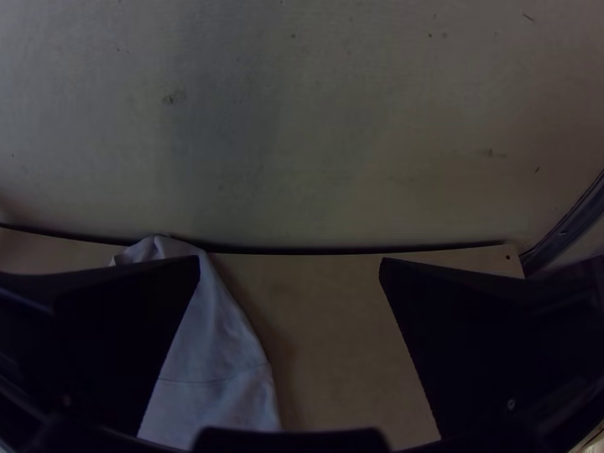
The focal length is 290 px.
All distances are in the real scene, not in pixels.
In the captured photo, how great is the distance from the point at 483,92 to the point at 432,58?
5.2 centimetres

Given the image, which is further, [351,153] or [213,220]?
[213,220]

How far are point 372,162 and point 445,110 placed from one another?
7.2 cm

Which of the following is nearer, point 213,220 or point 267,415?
point 267,415

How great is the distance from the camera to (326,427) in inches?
8.67

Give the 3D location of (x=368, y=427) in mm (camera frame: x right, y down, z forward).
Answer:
(64, 193, 219)

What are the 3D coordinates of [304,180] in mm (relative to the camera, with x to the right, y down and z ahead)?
(3, -38, 239)

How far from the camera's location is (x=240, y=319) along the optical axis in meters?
0.270

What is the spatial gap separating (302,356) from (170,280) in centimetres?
20.9

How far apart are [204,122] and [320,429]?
0.917 ft

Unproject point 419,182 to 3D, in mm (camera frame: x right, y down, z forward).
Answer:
(105, -37, 240)

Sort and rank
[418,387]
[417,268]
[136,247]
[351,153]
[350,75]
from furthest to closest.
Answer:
1. [136,247]
2. [418,387]
3. [351,153]
4. [350,75]
5. [417,268]

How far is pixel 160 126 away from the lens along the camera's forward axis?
0.187 meters

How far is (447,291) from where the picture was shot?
67mm

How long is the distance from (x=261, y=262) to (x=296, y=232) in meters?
0.050

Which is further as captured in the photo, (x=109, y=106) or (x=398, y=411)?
(x=398, y=411)

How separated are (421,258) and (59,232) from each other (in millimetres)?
507

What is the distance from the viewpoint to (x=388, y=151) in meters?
0.210

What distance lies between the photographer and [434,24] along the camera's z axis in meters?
0.123

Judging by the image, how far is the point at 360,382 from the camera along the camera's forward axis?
0.244 metres

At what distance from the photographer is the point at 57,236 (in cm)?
33.0

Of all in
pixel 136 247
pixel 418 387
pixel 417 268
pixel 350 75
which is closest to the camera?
pixel 417 268

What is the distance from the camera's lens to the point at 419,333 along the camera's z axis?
0.080m
